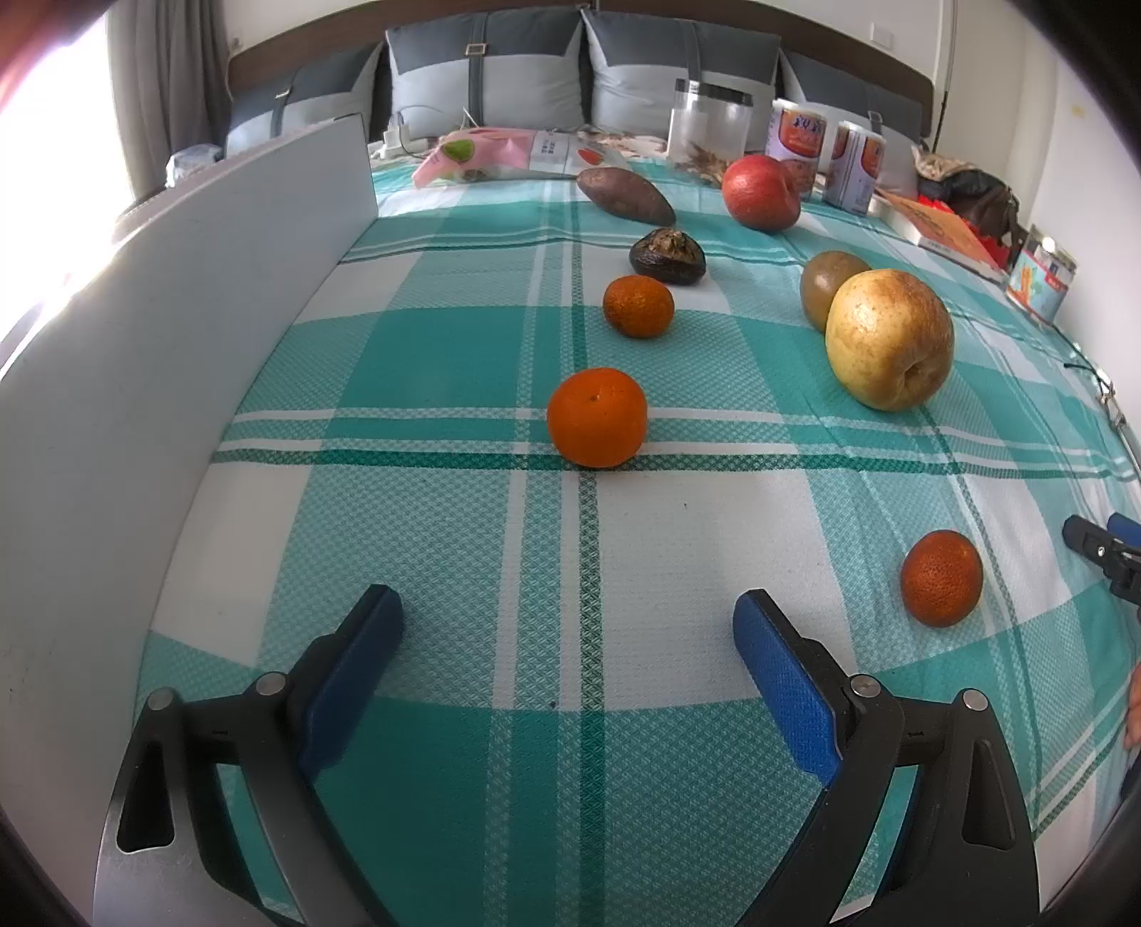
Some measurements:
> Depth-wise, the apple seen at <889, 336> or the dark wrinkled fruit seen at <667, 255>: which comes first?
The apple
> What's the minimum gripper opening that fits around the small orange mandarin seen at <596, 413> (millimeters)?
31 millimetres
> What's the depth of the small orange mandarin seen at <596, 413> in this frame (millimeters)?
132 millimetres
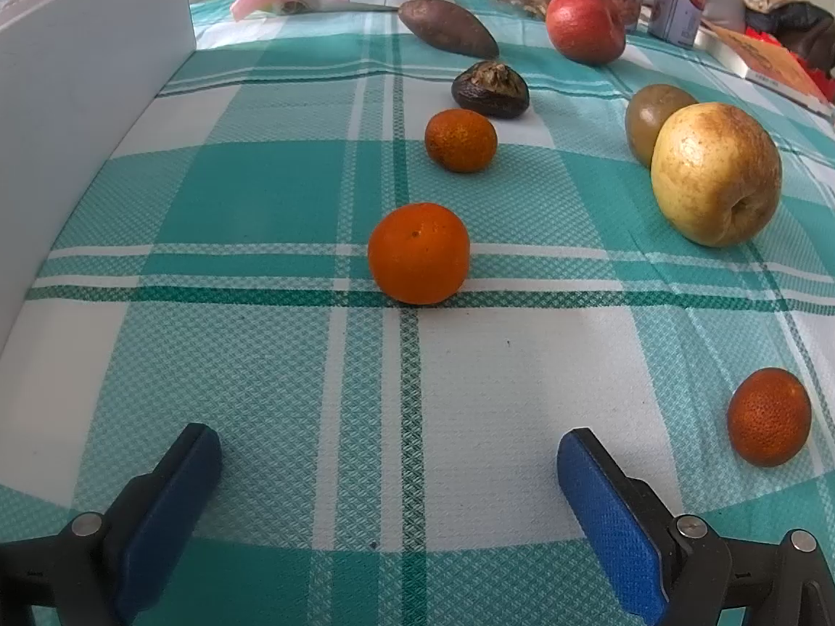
> Depth-wise, the dark wrinkled fruit seen at <490, 88> or the apple seen at <716, 170>: which comes first?
The apple
> What's the depth of the small orange mandarin seen at <418, 249> in this frame (millimeters)?
132 millimetres
